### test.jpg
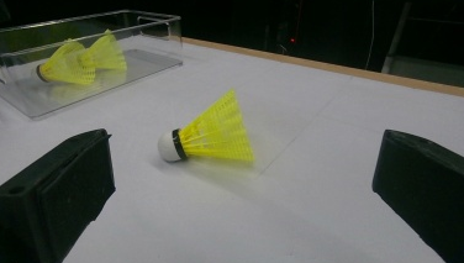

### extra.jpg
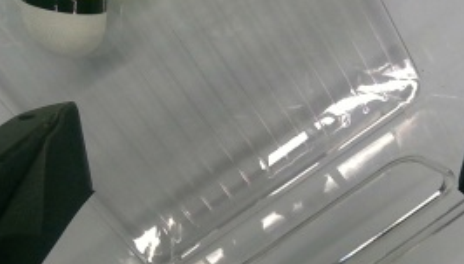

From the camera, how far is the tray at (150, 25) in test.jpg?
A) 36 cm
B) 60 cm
A
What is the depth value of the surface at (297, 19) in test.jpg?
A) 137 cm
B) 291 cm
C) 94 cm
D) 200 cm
A
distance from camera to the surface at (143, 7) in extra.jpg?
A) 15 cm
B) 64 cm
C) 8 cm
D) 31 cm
A
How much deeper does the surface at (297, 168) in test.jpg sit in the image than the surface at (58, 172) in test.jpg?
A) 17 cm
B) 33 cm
A
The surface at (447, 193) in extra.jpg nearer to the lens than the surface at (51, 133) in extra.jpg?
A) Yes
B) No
B
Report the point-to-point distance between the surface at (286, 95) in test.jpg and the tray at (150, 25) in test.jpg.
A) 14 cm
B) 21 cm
B
